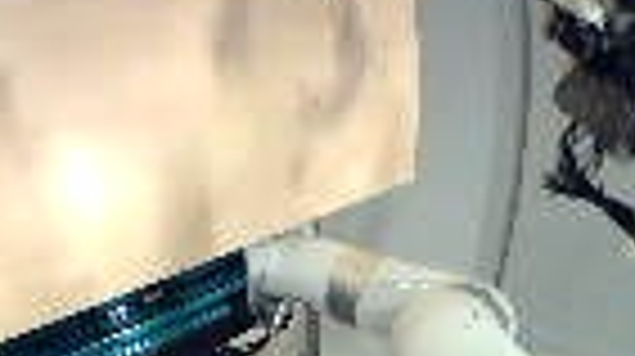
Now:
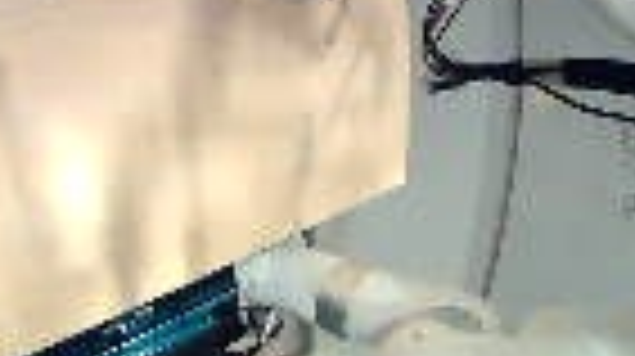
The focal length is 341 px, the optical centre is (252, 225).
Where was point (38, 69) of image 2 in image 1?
[57, 47]
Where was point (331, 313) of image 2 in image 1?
[341, 302]
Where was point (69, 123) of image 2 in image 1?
[85, 100]
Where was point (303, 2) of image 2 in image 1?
out of view
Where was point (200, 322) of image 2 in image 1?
[207, 311]
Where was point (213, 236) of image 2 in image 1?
[223, 221]
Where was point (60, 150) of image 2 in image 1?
[75, 125]
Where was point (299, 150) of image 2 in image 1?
[308, 141]
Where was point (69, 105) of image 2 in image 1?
[86, 83]
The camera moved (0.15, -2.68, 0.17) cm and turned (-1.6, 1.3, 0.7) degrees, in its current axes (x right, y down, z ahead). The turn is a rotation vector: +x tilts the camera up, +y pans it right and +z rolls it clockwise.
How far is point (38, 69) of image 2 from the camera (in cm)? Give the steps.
Same point in image 1: (57, 47)
Lens distortion: too large to triangulate
Estimated depth ≈ 21.3 cm
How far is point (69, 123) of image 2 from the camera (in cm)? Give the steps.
Same point in image 1: (85, 100)
Lens distortion: too large to triangulate
Estimated depth ≈ 24.1 cm
